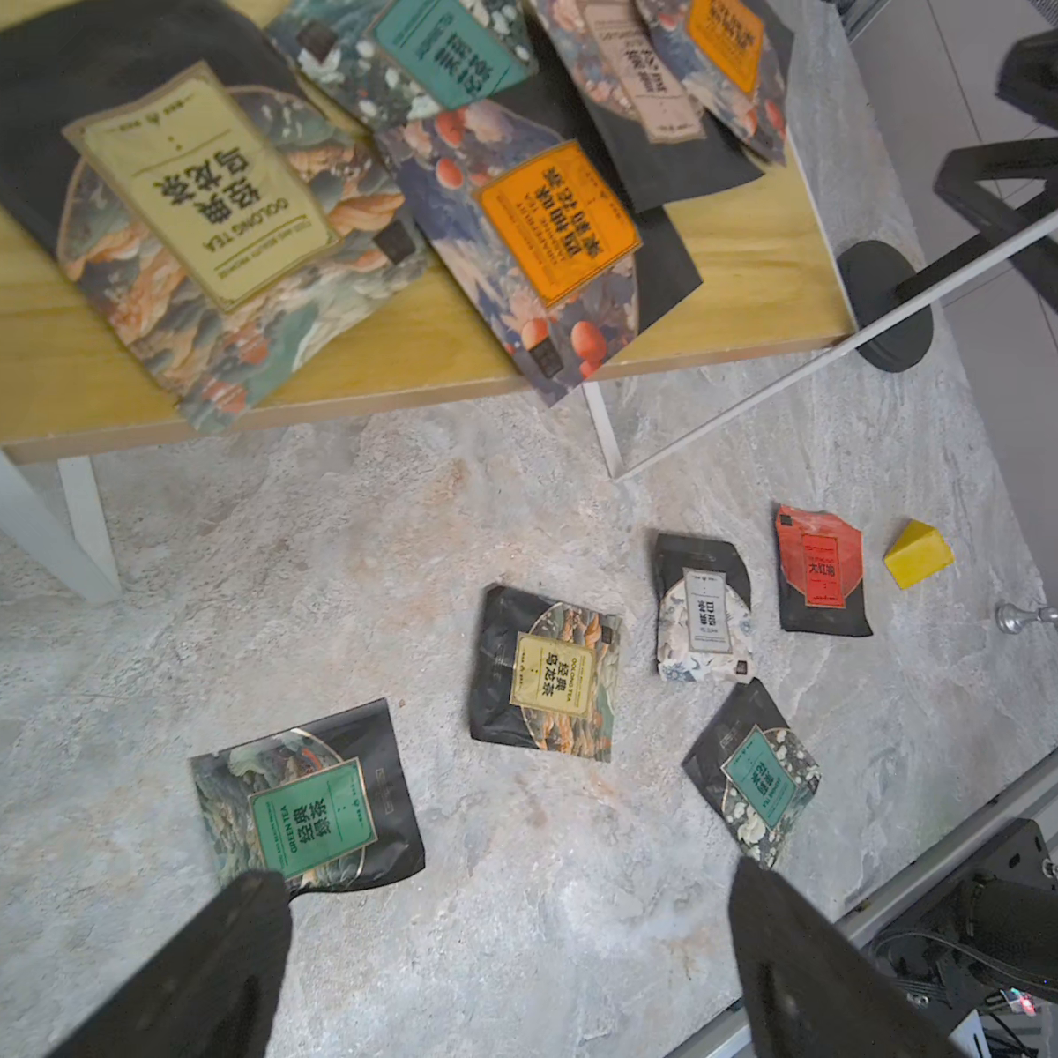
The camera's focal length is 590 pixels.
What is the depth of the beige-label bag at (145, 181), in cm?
14.1
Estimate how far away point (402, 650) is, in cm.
29.7
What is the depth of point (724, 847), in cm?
35.1
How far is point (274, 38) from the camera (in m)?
0.150
